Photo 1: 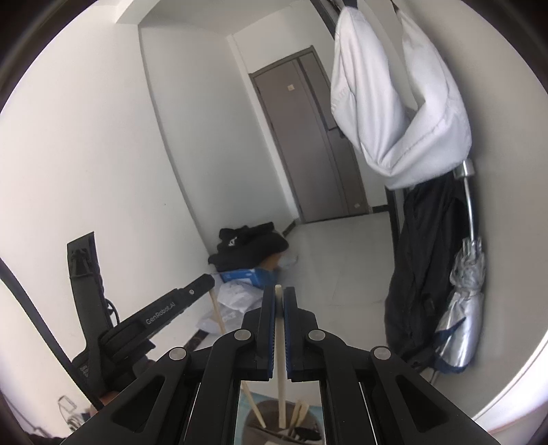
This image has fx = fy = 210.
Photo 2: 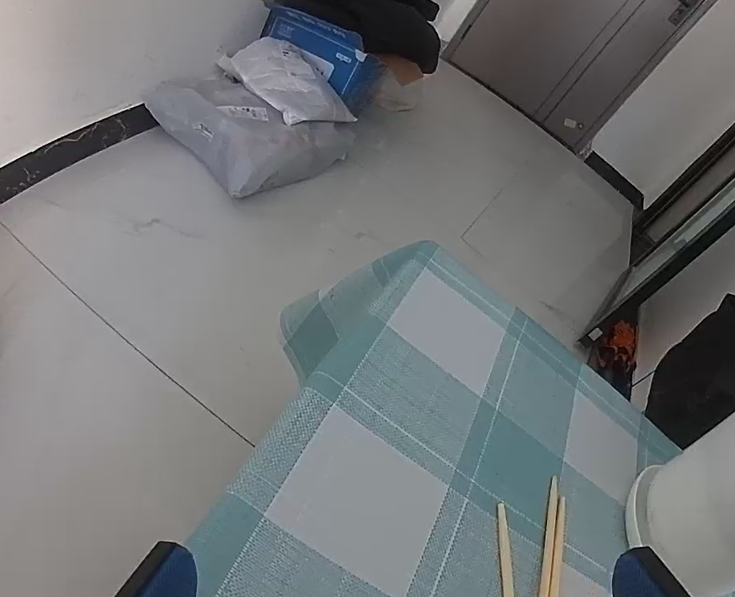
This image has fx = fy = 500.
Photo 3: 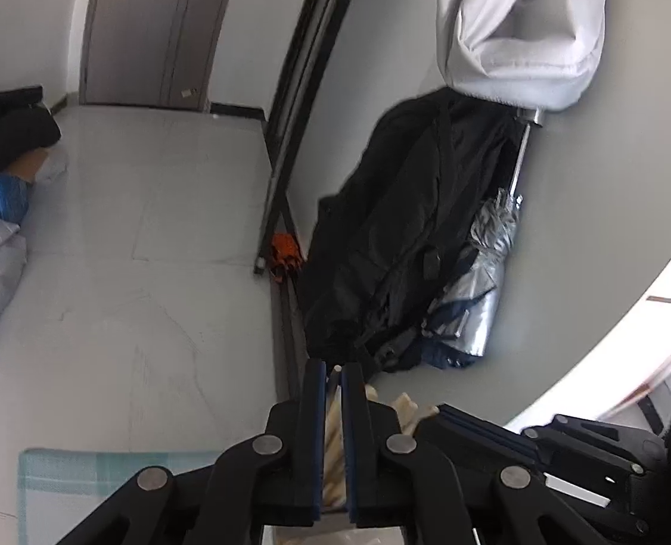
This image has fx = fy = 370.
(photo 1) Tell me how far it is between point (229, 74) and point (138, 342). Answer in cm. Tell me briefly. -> Looks like 250.9 cm.
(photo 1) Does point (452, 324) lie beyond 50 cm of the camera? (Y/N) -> N
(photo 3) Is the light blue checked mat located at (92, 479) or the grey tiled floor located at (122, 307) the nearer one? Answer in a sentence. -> The closer one is the light blue checked mat.
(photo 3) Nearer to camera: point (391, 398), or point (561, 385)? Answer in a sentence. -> Point (561, 385) sits closer.
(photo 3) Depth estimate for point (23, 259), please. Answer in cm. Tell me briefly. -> 77.6 cm, roughly.
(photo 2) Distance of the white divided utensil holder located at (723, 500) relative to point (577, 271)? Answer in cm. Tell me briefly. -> Just about 129.7 cm.
